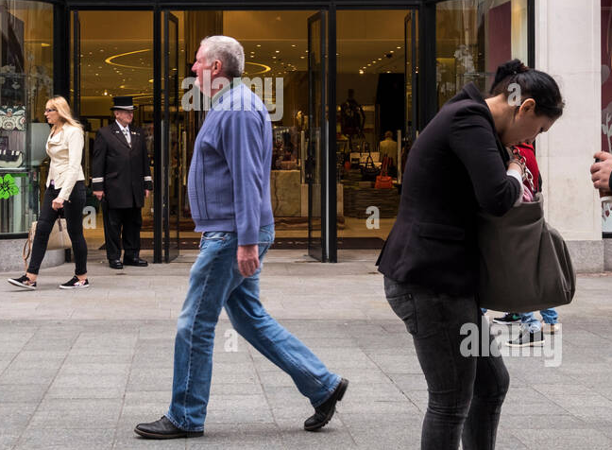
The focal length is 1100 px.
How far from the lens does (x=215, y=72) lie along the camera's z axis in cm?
537

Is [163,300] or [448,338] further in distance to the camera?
[163,300]

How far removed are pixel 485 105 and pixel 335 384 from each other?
7.79 ft

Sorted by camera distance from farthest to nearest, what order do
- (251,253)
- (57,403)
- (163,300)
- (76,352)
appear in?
(163,300), (76,352), (57,403), (251,253)

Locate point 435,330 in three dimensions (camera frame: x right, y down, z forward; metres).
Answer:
(0.43, 0.35, 3.78)

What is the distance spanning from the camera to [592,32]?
12.9 meters

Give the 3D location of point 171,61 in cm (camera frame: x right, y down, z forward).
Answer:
(-170, -206, 1376)

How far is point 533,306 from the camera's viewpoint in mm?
3734

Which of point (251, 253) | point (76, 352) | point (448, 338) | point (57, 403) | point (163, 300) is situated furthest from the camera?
point (163, 300)

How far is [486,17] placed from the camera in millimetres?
13264

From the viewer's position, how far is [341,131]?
20.8 m

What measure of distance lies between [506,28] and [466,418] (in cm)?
993

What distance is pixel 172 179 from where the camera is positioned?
14823 mm

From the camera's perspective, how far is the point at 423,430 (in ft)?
12.6

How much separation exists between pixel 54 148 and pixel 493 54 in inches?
212

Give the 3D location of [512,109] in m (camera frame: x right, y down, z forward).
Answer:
(0.70, -0.40, 3.80)

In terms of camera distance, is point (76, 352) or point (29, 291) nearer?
point (76, 352)

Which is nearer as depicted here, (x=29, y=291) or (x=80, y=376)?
(x=80, y=376)

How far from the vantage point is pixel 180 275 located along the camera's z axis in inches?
495

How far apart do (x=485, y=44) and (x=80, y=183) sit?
16.9 feet

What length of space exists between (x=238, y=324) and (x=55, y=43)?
28.6 ft

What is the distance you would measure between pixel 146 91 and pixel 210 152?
10423 millimetres

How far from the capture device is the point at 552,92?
12.4 feet
